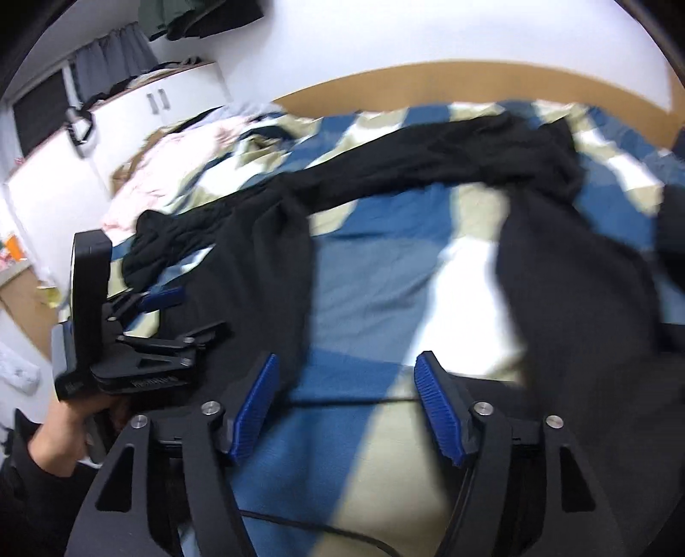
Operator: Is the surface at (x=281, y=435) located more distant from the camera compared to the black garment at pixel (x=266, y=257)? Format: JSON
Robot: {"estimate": false}
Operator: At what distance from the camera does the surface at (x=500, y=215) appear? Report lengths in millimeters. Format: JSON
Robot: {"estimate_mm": 268}
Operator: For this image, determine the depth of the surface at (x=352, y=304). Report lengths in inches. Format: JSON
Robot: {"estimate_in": 9.1}
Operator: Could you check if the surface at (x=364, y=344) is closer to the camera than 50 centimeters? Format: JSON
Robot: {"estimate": true}
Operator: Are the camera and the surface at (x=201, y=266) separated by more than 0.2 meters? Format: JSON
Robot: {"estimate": true}
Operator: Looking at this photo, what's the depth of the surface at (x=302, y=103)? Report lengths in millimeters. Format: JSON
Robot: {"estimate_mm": 1025}
